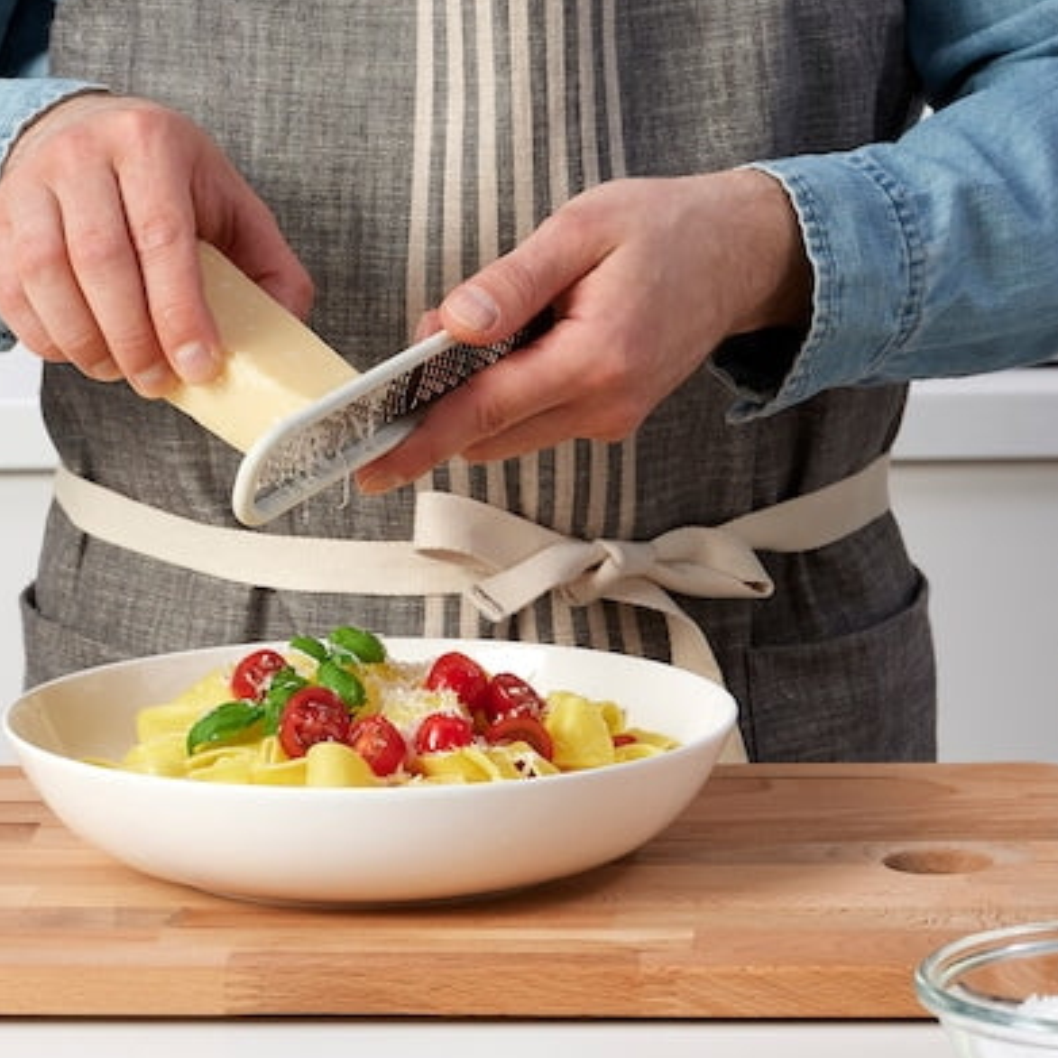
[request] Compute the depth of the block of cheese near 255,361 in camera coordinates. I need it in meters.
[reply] 1.580 meters
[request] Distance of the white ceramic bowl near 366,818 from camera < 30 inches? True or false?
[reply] False
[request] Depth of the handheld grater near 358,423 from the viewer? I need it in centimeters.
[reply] 155.6 centimeters
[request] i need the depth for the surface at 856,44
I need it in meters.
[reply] 1.902 meters
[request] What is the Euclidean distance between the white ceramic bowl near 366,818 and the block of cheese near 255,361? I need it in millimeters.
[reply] 193 millimeters
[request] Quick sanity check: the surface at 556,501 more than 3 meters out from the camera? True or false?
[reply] False
